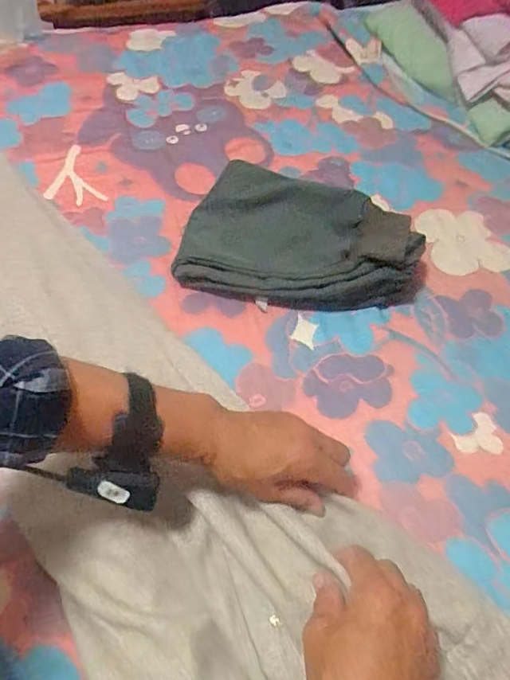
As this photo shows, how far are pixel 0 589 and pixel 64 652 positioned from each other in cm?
8.3

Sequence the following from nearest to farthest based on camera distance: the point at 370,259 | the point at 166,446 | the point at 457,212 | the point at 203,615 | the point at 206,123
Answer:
the point at 166,446, the point at 203,615, the point at 370,259, the point at 457,212, the point at 206,123

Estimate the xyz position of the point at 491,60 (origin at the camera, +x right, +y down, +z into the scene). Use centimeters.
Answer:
(39.9, -47.2, 76.1)

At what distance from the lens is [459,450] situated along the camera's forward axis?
494mm

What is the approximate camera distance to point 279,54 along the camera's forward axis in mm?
923

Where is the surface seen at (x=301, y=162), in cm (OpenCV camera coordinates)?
(7.6, -29.1, 73.9)

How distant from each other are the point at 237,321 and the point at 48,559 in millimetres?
320

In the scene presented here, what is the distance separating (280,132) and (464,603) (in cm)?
69.7

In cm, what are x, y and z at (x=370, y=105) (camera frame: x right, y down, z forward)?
(21.3, -43.5, 83.5)

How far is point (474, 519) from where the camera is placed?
453 mm

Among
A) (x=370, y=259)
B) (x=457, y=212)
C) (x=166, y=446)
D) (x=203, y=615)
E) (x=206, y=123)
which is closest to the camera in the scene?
(x=166, y=446)

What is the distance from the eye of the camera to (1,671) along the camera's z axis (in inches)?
14.78

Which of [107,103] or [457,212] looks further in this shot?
[107,103]

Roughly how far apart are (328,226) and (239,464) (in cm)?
35.5

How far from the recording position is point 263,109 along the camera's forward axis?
2.708 feet

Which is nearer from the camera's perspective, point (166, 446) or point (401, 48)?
point (166, 446)

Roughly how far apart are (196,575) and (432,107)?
0.86 metres

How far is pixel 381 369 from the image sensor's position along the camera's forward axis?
1.793ft

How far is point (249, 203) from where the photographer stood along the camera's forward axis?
632 mm

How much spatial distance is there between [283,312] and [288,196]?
0.17 metres

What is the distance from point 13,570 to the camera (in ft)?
1.35

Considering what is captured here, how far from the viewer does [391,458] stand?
487 mm

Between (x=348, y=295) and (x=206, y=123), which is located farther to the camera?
(x=206, y=123)
